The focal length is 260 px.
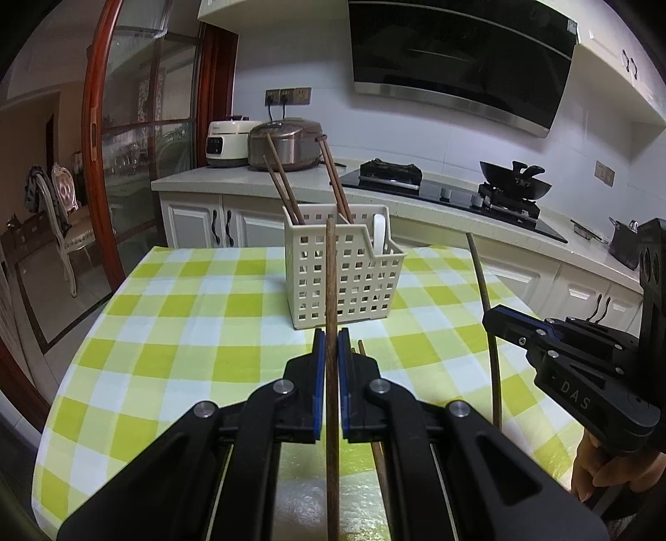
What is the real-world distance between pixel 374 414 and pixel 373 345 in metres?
0.267

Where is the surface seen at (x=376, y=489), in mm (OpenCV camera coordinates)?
(40, 190, 165)

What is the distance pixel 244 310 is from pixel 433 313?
29.7 centimetres

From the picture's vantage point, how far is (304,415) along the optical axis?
6.7 cm

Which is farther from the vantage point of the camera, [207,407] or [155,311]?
[155,311]

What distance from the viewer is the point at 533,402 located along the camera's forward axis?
231 millimetres

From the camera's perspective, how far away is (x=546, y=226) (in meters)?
0.663

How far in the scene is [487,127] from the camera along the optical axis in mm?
887

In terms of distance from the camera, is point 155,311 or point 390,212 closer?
point 155,311

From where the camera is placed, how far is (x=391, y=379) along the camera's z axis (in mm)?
279

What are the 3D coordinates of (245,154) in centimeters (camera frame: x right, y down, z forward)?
(-38.6, -53.6, 102.1)

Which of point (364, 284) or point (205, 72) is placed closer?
point (364, 284)

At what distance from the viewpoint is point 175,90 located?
89.7cm

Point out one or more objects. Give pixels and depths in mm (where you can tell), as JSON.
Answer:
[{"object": "gas hob", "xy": [391, 170], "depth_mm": 817}, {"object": "black wok", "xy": [516, 181], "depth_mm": 647}, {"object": "glass door", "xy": [137, 125]}, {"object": "white spoon", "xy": [379, 232], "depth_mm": 357}, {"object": "table", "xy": [175, 333], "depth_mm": 304}, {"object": "white perforated utensil basket", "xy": [346, 282], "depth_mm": 319}]

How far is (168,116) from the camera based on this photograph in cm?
94.2

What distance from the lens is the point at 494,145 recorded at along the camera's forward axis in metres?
0.914

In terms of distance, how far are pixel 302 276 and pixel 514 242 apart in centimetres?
59.9

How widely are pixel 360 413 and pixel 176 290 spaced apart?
0.424m
